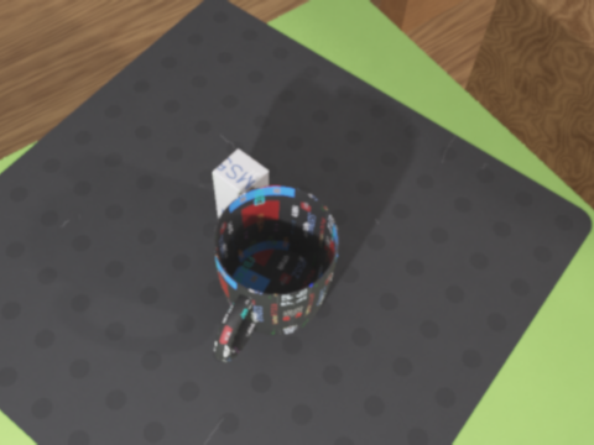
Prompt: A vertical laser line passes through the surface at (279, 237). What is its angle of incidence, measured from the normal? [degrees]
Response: 83 deg

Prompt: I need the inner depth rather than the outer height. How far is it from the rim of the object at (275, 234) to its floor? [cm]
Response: 8 cm

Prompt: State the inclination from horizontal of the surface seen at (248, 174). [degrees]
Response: 0 deg

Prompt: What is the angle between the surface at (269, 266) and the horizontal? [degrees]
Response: 0 deg

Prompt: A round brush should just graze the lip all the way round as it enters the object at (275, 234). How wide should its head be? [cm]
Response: 7 cm

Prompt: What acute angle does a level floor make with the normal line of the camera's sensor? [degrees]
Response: 60 deg

